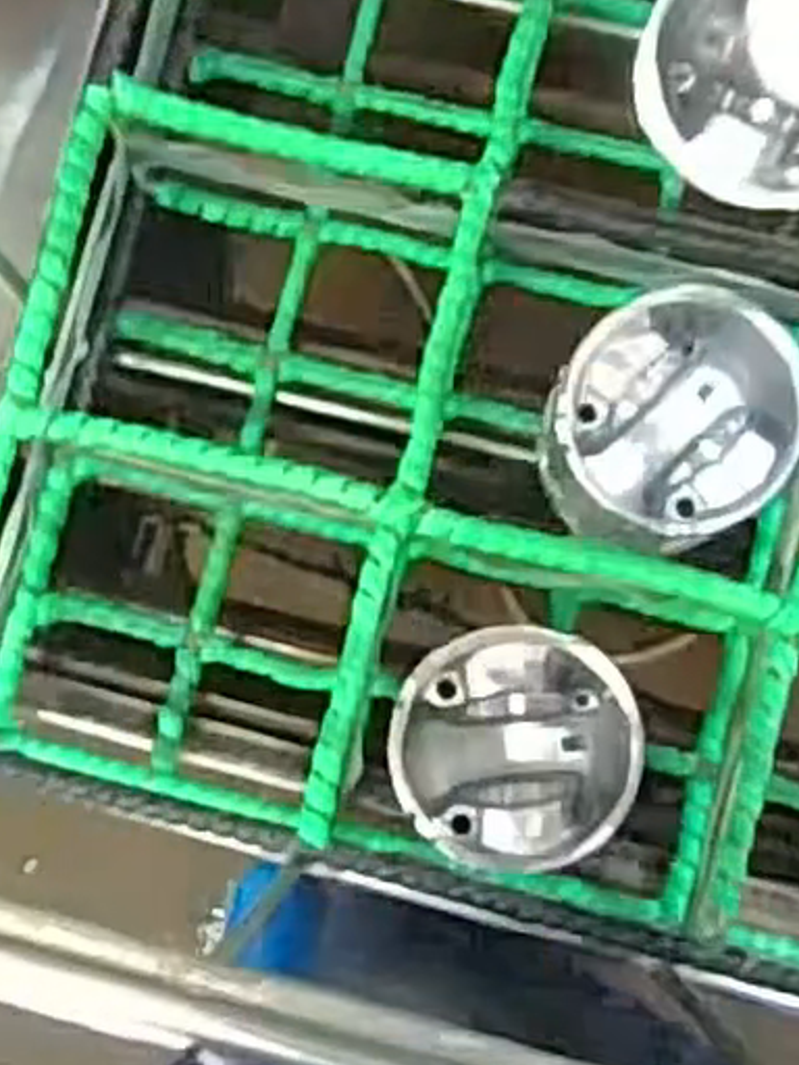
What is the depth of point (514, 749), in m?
0.532
